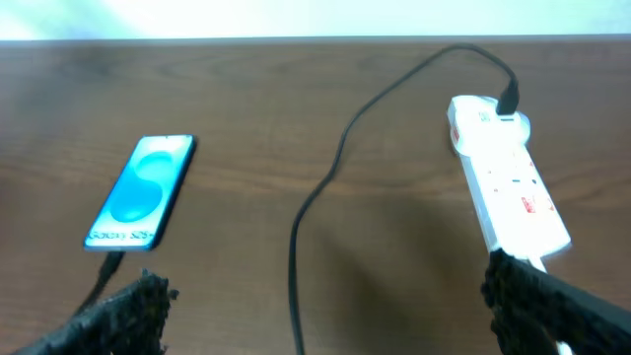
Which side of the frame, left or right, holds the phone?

Left

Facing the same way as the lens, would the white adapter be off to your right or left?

Right

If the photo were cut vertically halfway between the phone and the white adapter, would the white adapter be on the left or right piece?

Right

